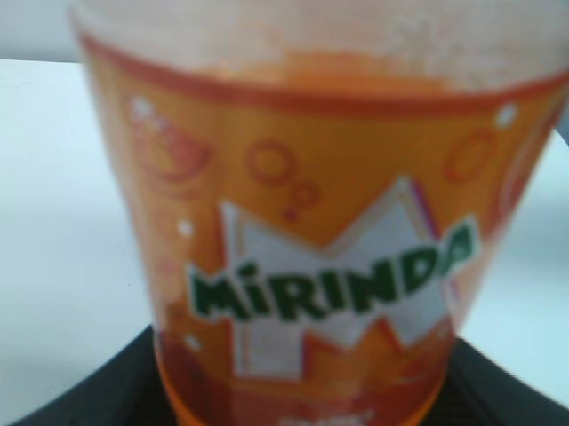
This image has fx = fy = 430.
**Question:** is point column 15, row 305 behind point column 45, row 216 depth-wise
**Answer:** no

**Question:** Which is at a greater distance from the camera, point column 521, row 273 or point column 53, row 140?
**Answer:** It's point column 53, row 140.

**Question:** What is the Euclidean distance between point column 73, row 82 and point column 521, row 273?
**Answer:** Approximately 340 millimeters.

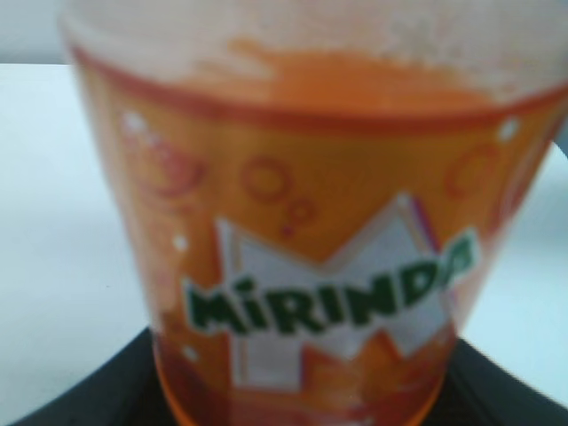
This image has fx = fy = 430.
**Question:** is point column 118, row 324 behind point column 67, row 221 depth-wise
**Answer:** no

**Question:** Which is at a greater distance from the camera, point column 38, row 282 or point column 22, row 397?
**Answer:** It's point column 38, row 282.

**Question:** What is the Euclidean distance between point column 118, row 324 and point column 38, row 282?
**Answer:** Approximately 49 millimeters.

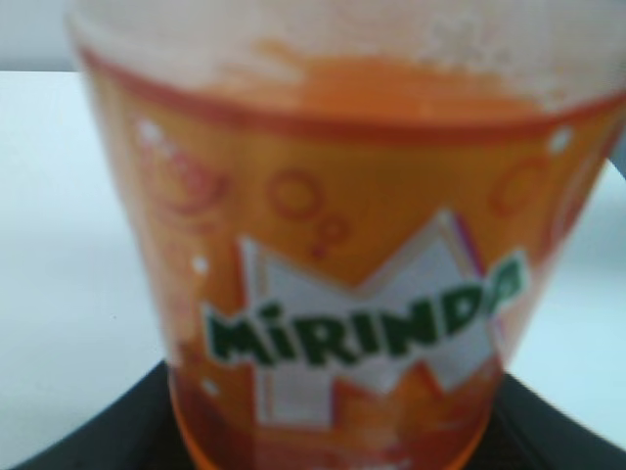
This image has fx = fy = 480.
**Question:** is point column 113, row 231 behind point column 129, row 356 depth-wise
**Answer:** yes

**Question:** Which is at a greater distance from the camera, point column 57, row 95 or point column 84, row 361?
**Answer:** It's point column 57, row 95.

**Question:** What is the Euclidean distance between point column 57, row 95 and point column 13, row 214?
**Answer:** Approximately 104 millimeters.

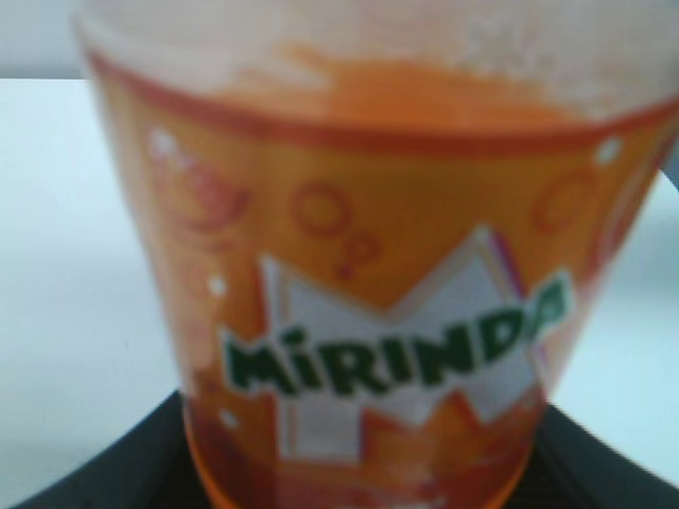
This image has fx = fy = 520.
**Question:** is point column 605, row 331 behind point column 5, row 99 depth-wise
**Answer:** no

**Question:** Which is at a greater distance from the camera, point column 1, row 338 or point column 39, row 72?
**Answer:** It's point column 39, row 72.

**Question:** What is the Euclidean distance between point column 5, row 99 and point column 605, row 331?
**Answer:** Approximately 346 millimeters.

